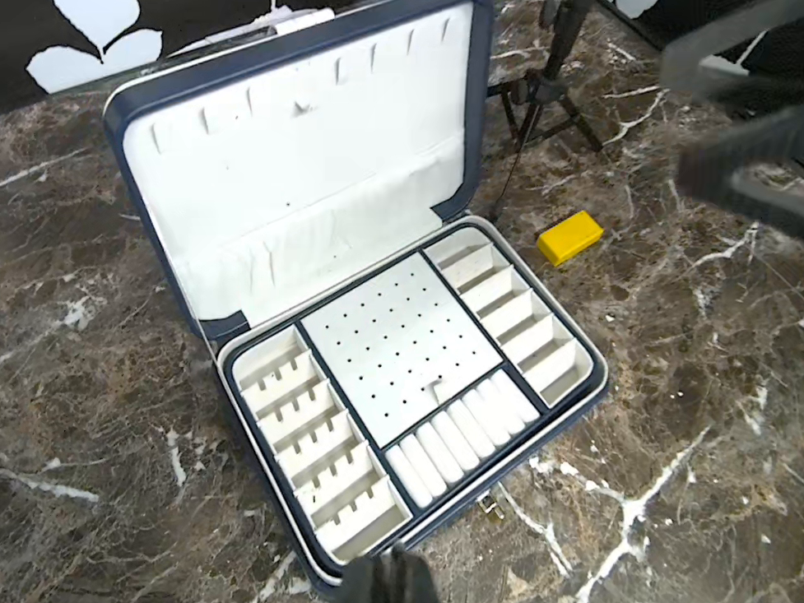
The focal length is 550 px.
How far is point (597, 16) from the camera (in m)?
0.738
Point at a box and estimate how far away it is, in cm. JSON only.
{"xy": [405, 365], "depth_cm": 37.6}
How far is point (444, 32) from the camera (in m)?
0.348
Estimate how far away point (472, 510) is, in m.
0.397
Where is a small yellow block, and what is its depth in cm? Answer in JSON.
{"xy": [569, 238], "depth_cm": 52.2}
